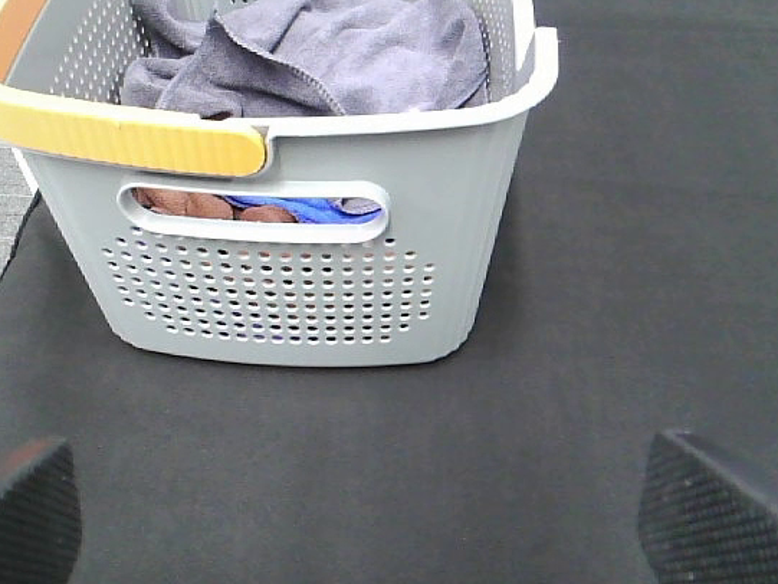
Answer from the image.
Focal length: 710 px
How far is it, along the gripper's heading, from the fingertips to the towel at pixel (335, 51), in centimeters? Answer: 44.1
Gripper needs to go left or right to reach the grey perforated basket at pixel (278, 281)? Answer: left
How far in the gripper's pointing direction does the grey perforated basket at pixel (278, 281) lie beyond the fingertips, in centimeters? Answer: 23.6
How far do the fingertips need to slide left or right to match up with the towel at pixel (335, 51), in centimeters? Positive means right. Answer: -1.1
